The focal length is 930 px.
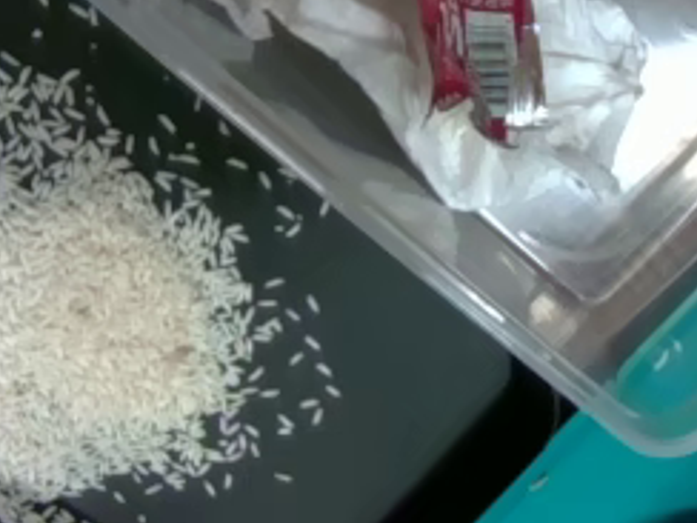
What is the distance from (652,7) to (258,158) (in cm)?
14.7

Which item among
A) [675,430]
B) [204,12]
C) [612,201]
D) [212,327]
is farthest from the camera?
[212,327]

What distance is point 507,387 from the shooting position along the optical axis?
1.158 feet

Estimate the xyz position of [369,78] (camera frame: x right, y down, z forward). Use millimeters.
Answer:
(7, -54, 279)

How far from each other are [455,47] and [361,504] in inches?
7.40

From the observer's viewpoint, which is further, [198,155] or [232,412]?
[232,412]

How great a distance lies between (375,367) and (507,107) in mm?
121

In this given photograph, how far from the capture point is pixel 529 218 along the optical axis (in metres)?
0.326

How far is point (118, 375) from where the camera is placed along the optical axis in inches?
13.97

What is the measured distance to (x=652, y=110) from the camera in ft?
1.057

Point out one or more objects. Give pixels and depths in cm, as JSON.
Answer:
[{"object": "rice", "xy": [32, 292], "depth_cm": 34.7}]

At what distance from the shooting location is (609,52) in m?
0.298

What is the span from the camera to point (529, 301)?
1.115 feet

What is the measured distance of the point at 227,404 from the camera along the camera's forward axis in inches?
14.09

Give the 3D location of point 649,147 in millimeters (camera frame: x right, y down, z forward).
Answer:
(109, -42, 325)

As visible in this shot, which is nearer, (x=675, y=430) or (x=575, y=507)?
(x=675, y=430)

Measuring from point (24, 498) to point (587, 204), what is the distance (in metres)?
0.229

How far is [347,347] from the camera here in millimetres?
352
